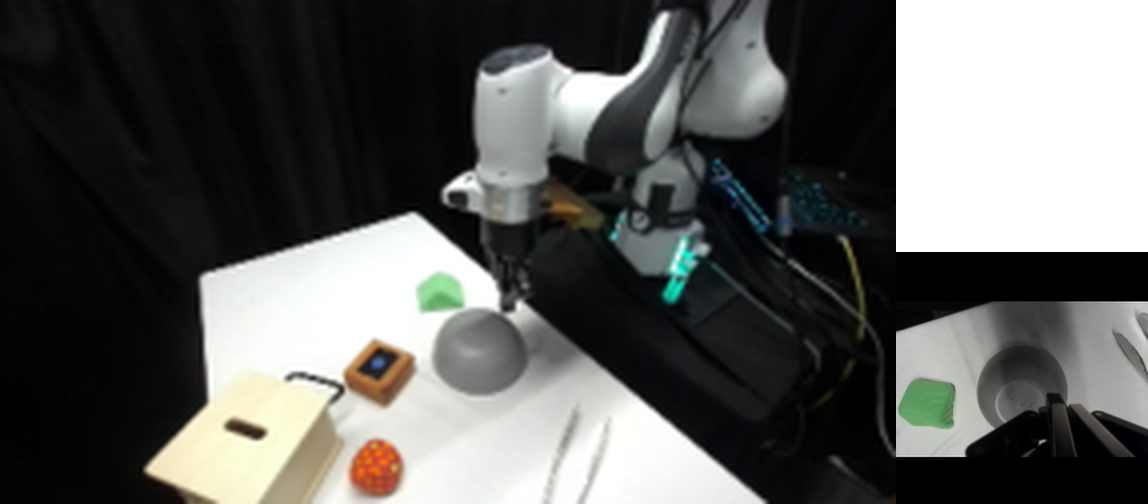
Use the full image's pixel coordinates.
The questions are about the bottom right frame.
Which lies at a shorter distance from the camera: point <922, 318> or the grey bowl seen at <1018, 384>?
the grey bowl seen at <1018, 384>
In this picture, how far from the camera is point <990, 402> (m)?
about 0.238 metres
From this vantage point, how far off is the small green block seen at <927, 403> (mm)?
about 266 millimetres
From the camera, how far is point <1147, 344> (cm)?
about 26.6 centimetres
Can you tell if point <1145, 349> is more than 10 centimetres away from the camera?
yes
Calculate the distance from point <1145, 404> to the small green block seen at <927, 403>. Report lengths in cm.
about 41.8 centimetres
